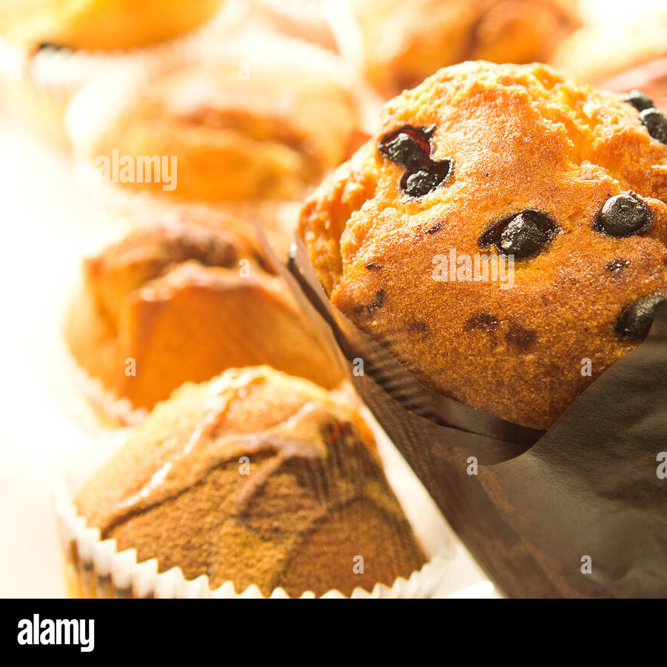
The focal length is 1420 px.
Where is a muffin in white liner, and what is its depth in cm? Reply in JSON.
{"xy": [170, 582], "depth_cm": 27.4}
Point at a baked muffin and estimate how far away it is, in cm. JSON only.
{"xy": [521, 210], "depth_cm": 23.4}
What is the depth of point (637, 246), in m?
0.234
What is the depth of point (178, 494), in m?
0.282
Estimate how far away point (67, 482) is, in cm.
30.2
